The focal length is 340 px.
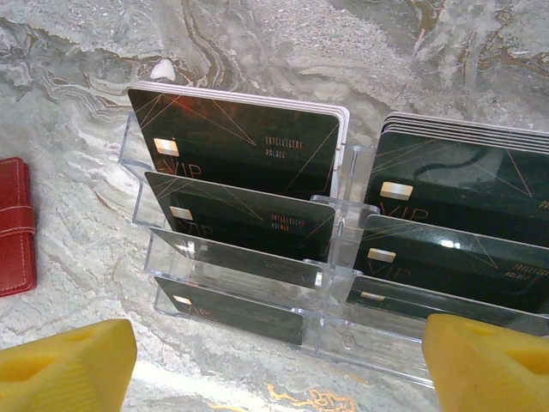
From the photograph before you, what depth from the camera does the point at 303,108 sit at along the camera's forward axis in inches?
4.51

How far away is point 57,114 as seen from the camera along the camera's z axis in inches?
10.81

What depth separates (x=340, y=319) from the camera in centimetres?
20.9

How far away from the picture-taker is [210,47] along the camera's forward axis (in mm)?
260

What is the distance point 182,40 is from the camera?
266 millimetres

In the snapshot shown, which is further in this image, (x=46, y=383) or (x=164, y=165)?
(x=164, y=165)

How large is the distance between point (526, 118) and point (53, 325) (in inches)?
13.96

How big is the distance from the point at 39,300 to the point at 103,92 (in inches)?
6.67

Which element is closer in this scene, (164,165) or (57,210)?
(164,165)

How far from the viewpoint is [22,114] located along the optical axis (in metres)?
0.281

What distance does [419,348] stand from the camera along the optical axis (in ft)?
0.650

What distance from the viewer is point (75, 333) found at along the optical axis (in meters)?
0.082

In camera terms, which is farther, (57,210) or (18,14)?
(18,14)

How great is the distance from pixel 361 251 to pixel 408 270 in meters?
0.024

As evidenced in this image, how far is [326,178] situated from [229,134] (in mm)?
43

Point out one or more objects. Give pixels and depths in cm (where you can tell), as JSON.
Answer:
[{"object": "card holder", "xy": [15, 225], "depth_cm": 24.6}, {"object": "dark credit cards", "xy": [249, 154], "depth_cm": 13.8}, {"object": "clear acrylic rack", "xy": [343, 344]}]

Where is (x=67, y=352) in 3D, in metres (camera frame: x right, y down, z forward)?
(-0.045, 0.032, 0.072)

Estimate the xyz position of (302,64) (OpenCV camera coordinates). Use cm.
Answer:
(2.0, -10.3, 24.4)
